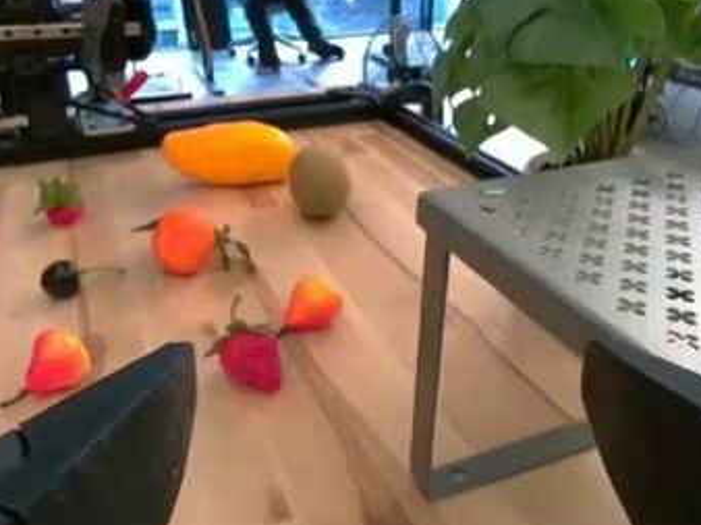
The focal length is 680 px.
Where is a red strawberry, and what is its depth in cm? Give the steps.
Location: (247, 351)
Edges: (226, 330), (280, 384)
Apparent size = sqrt((280 - 226)^2 + (384 - 330)^2) = 76 px
Real size: about 4.0 cm
Distance from the camera = focal length * real size / apparent size = 680 * 4.0 / 76 = 35.8 cm
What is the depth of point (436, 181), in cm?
61.4
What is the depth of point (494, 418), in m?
0.33
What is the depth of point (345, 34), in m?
4.36
